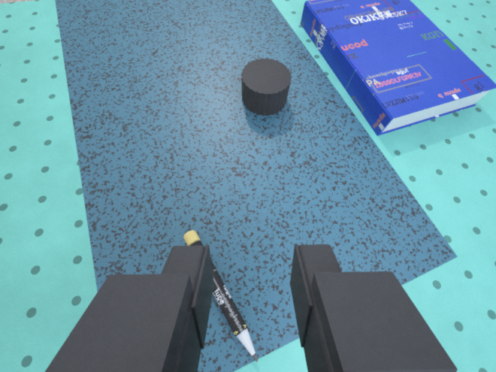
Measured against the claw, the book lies right.
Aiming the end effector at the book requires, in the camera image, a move up.
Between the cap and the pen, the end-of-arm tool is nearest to the pen.
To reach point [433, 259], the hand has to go right.
